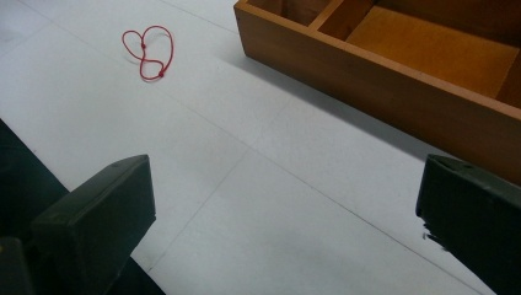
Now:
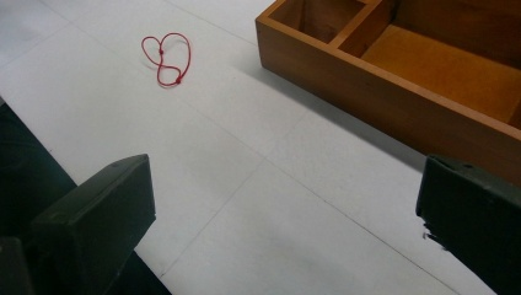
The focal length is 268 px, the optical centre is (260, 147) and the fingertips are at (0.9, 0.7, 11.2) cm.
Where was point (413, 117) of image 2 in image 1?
[397, 97]
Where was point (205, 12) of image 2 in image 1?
[186, 3]
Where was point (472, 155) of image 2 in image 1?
[458, 132]
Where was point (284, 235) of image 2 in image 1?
[271, 223]
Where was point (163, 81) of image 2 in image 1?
[145, 75]
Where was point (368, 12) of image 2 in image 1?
out of view
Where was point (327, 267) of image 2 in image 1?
[316, 252]
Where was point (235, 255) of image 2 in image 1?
[222, 245]
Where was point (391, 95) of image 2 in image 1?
[374, 75]
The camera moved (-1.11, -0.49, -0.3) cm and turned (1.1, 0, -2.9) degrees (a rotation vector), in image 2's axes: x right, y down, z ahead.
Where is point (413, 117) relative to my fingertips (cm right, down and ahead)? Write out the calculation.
Match in image 1: (397, 97)
Lens distortion: small
Corrected for the turn = (397, 97) rotated by (-1.1, 0, 2.9) degrees = (399, 109)
Shift in x = 399 - 413 = -14 px
Pixels from centre = 399 - 260 = 139 px
Depth = (focal length * move right - pixels from centre * move ahead) / shift = (268 * (-1.11) - 139 * (-0.3)) / (-14) = (-297.48 - (-41.7)) / (-14) = -255.78 / (-14) = 18.3 cm
Right of the camera = (x - centre x) * depth / focal length = (413 - 260) * 18.3 / 268 = 10.4 cm
Down from the camera = (y - centre y) * depth / focal length = (117 - 147) * 18.3 / 268 = -2.0 cm
From the fingertips = (right, down, depth) - fingertips = (10.4, -2.0, 18.3) - (0.9, 0.7, 11.2) = (9.5, -2.7, 7.1) cm
Between the fingers? no
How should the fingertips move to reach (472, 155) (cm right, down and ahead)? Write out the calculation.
Match in image 1: (458, 132)
Lens distortion: small
Corrected for the turn = (458, 132) rotated by (-1.1, 0, 2.9) degrees = (458, 147)
Shift in x = 458 - 472 = -14 px
Pixels from centre = 458 - 260 = 198 px
Depth = (focal length * move right - pixels from centre * move ahead) / shift = (268 * (-1.11) - 198 * (-0.3)) / (-14) = (-297.48 - (-59.4)) / (-14) = -238.08 / (-14) = 17.0 cm
Right of the camera ~ 13.6 cm
Down from the camera ~ 0.5 cm
From the fingertips = (right, down, depth) - fingertips = (13.6, 0.5, 17.0) - (0.9, 0.7, 11.2) = (12.7, -0.2, 5.8) cm
Between the fingers? no
